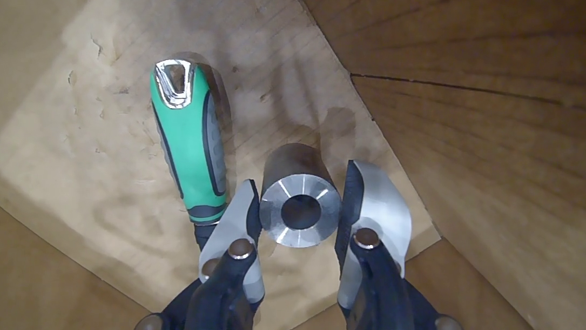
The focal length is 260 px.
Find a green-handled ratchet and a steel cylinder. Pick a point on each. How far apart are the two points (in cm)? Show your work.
Green-handled ratchet: at (192, 145), depth ≈ 12.6 cm
Steel cylinder: at (298, 210), depth ≈ 10.9 cm
Offset in the image plane ≈ 5.9 cm
Depth offset = 12.6 - 10.9 = 1.7 cm
Straight-line distance = sqrt(offset in the image plane^2 + depth offset^2) = sqrt(5.9^2 + 1.7^2) = 6.1 cm
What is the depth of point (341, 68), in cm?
14.7
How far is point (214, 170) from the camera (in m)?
0.136
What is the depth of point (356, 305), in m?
0.079
